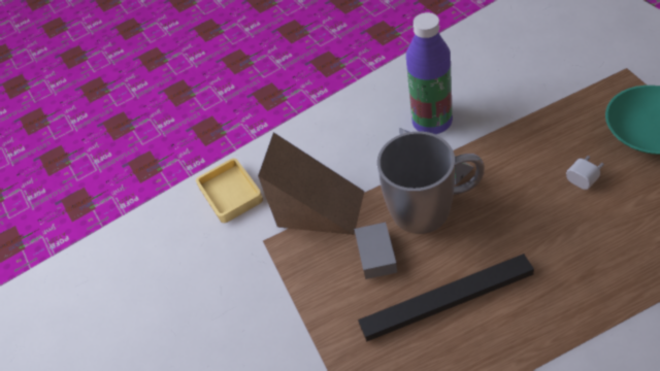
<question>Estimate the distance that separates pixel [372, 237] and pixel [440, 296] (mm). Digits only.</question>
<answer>109</answer>
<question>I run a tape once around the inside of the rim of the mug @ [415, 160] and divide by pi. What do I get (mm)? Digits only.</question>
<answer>82</answer>
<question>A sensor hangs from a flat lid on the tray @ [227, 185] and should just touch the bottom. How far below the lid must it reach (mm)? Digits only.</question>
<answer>13</answer>
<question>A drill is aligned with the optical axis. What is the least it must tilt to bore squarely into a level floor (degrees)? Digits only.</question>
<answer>39</answer>
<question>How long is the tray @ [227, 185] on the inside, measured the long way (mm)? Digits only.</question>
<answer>74</answer>
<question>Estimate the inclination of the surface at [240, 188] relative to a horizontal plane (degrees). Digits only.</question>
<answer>0</answer>
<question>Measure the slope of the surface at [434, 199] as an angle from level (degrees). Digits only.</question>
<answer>89</answer>
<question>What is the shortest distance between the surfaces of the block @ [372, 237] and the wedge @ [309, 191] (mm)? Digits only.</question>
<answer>7</answer>
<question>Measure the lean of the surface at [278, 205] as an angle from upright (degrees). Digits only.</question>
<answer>0</answer>
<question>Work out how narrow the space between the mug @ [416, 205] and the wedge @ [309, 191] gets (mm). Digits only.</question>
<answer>39</answer>
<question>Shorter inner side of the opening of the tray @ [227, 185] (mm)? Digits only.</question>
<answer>56</answer>
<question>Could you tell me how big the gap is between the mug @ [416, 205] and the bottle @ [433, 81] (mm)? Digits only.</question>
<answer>83</answer>
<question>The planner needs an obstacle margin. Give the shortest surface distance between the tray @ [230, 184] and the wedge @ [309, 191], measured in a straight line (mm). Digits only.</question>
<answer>31</answer>
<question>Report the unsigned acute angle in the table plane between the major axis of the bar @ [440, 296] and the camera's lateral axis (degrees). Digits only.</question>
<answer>20</answer>
